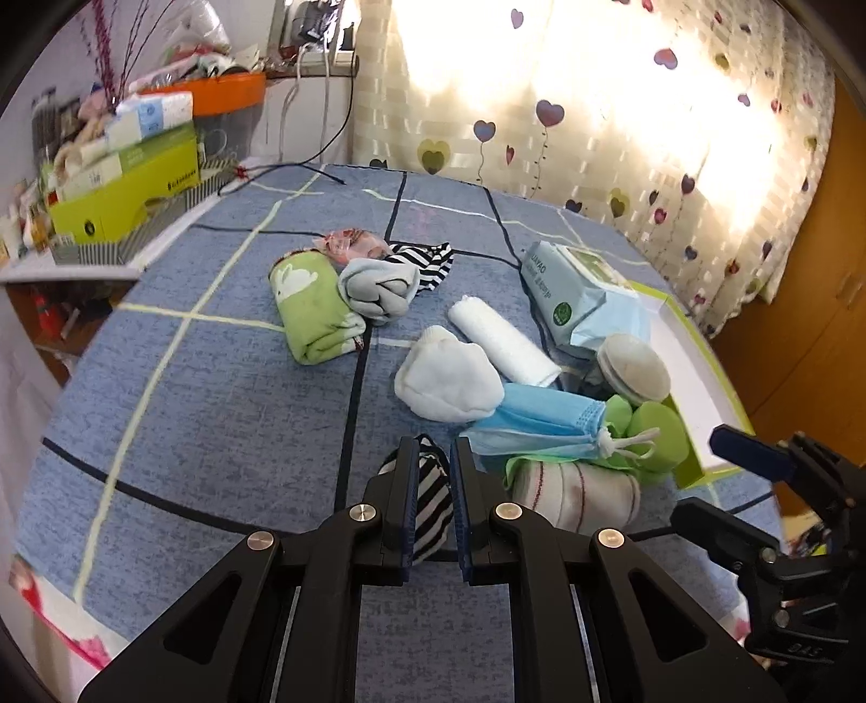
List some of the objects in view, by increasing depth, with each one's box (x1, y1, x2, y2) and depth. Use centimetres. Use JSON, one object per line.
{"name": "white cloth", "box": [513, 460, 640, 535], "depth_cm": 15.7}
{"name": "rolled striped towel", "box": [379, 434, 453, 563], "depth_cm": 15.9}
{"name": "blue face mask", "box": [462, 383, 658, 460], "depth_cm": 18.0}
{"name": "white cloth", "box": [395, 326, 504, 423], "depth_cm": 19.6}
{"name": "white round container", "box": [597, 334, 671, 407], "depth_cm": 22.0}
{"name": "green rolled towel", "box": [268, 251, 366, 364], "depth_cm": 22.4}
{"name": "white cloth", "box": [338, 258, 421, 325], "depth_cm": 22.6}
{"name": "white rolled towel", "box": [448, 296, 561, 387], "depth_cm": 25.9}
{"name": "wet wipes package", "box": [521, 241, 650, 359], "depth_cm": 27.8}
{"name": "black white striped sock", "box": [384, 242, 454, 291], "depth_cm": 29.8}
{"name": "yellow-green box", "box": [629, 281, 753, 489], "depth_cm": 31.6}

